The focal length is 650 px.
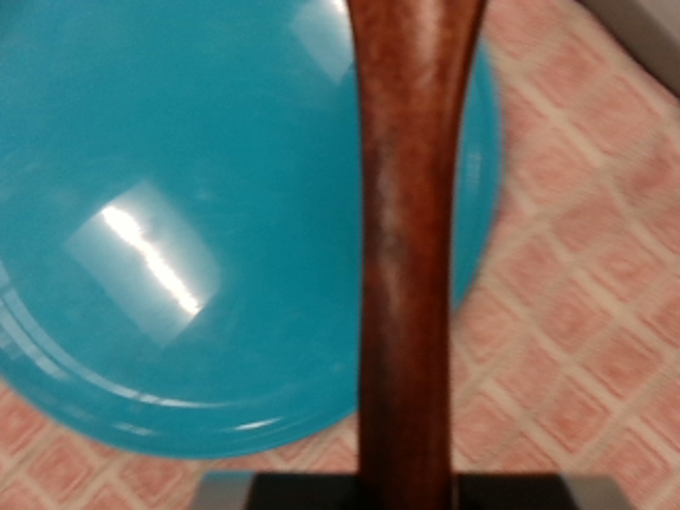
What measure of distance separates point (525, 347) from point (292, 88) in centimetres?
10.7

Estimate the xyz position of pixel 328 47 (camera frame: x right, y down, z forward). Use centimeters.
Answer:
(-0.7, -6.4, 20.2)

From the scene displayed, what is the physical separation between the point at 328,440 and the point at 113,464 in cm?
7.2

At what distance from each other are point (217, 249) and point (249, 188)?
0.86 inches

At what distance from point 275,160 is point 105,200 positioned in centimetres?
5.5

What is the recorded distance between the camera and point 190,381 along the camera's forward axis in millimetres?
205

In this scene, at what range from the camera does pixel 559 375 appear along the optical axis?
0.20 meters

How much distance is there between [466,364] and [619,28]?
10.7 centimetres

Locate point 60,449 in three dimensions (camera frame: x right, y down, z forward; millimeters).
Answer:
(-96, 64, 216)

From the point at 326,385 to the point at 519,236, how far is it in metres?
0.07

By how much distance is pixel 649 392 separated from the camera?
196 millimetres

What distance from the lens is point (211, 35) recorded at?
8.00 inches

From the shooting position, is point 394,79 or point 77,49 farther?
point 77,49

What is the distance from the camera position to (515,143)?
0.646ft

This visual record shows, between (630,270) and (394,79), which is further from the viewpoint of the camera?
(630,270)

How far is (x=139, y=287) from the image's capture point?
8.09 inches

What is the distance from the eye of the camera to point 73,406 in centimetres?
20.6

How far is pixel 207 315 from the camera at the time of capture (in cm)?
20.4

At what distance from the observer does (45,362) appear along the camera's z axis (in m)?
0.21

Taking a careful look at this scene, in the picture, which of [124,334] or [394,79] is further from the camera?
[124,334]

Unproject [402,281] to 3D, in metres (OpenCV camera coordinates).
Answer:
(0.007, 0.004, 0.082)
